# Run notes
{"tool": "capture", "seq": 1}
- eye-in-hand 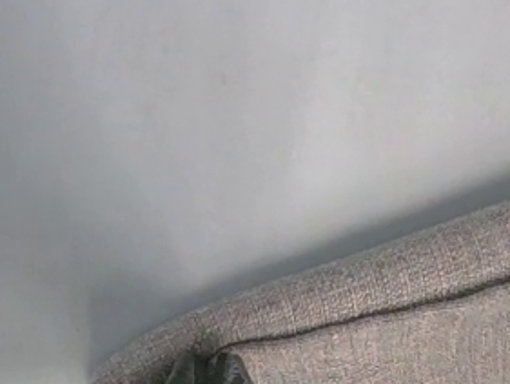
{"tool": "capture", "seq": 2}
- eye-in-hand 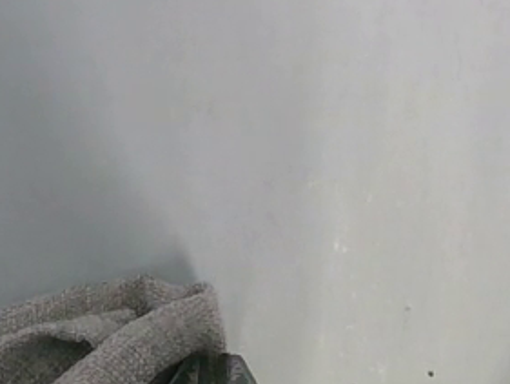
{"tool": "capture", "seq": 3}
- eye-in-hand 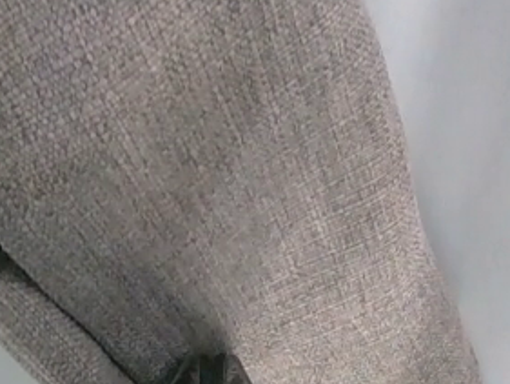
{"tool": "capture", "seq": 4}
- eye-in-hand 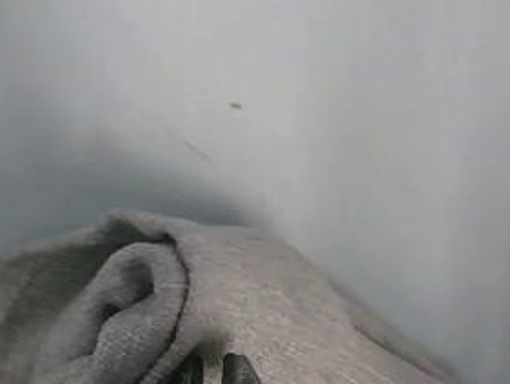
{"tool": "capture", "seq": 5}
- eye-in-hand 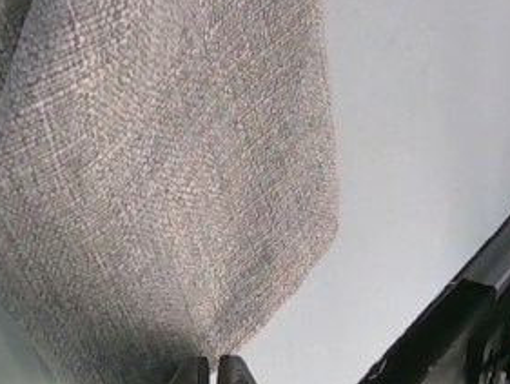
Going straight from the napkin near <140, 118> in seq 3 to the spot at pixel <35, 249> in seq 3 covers 0.027 m.
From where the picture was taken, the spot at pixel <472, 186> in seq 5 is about 0.332 m away.
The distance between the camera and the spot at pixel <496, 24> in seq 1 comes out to 0.144 m.
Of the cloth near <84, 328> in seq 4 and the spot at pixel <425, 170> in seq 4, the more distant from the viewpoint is the spot at pixel <425, 170> in seq 4.
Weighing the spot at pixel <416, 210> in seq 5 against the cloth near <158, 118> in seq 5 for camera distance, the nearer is the cloth near <158, 118> in seq 5.
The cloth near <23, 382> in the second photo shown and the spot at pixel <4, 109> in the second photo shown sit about 0.051 m from each other.
